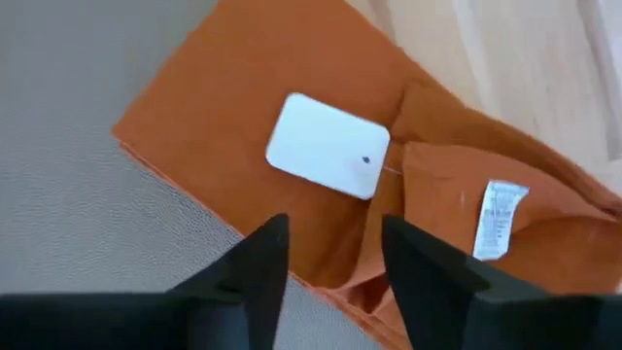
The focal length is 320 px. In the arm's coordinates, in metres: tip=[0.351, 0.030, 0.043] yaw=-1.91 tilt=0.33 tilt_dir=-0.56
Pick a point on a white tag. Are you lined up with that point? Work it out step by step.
White tag: pixel (327, 146)
Where the gripper would land: (326, 209)
Offset right in the image ≈ 0.000 m
Offset up in the image ≈ 0.029 m
Image right, in the arm's axes = (cos(yaw), sin(yaw)) = (cos(-1.91), sin(-1.91)) = (-0.333, -0.943)
Image up, in the arm's axes = (-sin(yaw), cos(yaw)) = (0.943, -0.333)
Move = offset right · image right + offset up · image up = 0.000 · (-0.333, -0.943) + 0.029 · (0.943, -0.333) = (0.027, -0.010) m
Target = tip + move = (0.351, 0.030) + (0.027, -0.010) = (0.378, 0.020) m
Length of the move = √(0.027² + (-0.010)²) = 0.029 m
Lined up (within 0.02 m)? 0.029 ≥ 0.02, so no
